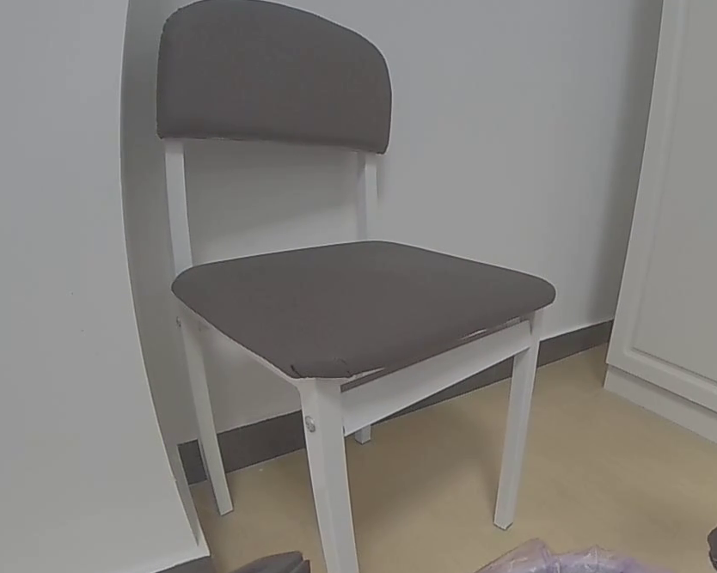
Input: distance from camera to the surface at 610,183? Round it.
Output: 121cm.
Input: Is the separation between the surface at 448,483 and the camera under 110cm? (Y/N)
Output: Y.
Input: Is the surface at 364,503 more remote from the camera than the surface at 244,101? (Y/N)
Output: Y.
